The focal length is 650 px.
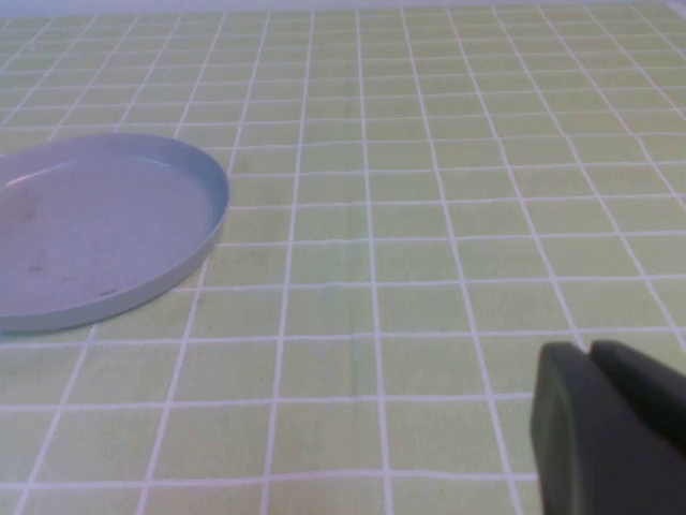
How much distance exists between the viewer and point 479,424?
304 mm

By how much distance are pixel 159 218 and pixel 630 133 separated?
366 mm

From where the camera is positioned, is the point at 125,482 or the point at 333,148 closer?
the point at 125,482

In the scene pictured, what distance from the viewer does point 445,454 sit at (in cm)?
29.2

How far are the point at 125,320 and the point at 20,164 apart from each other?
0.632 feet

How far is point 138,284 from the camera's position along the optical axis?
360mm

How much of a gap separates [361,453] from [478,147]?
29.3 cm

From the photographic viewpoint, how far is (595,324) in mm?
352

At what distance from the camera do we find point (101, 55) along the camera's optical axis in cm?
67.2

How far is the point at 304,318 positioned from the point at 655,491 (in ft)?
0.974

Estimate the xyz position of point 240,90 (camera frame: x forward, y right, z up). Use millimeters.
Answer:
(598, -92, 166)

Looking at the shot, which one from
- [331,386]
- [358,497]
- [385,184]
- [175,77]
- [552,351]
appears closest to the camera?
[552,351]

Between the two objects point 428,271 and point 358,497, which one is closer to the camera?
point 358,497

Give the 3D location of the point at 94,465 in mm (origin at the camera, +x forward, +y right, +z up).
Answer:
(293, -110, -87)

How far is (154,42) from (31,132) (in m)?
0.209

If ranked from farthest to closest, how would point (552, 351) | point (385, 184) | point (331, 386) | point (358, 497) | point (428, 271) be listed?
1. point (385, 184)
2. point (428, 271)
3. point (331, 386)
4. point (358, 497)
5. point (552, 351)

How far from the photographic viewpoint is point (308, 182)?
1.549 ft

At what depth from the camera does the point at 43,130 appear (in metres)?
0.546

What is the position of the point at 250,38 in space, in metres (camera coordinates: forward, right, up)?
(0.702, -0.097, 0.250)

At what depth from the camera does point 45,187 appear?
1.552 ft

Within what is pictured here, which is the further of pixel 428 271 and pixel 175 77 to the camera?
pixel 175 77

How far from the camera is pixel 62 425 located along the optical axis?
0.310m

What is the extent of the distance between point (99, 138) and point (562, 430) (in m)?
0.483
